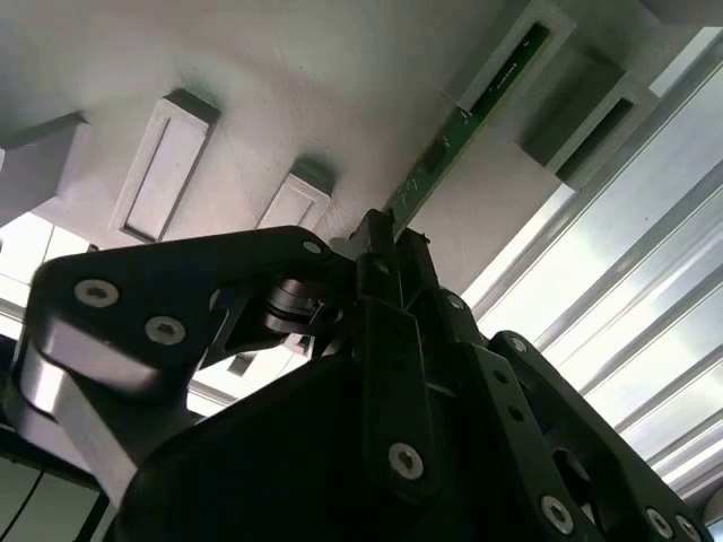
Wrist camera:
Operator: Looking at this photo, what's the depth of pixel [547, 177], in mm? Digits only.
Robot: 170
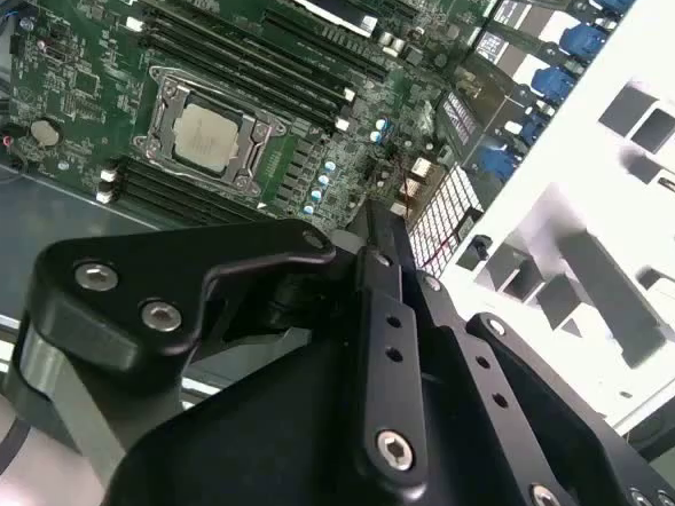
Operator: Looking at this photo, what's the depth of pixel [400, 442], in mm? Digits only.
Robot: 66
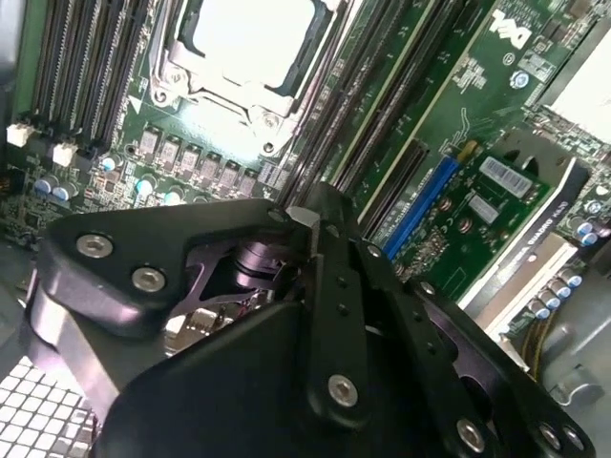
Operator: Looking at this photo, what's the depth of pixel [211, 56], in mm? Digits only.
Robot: 165
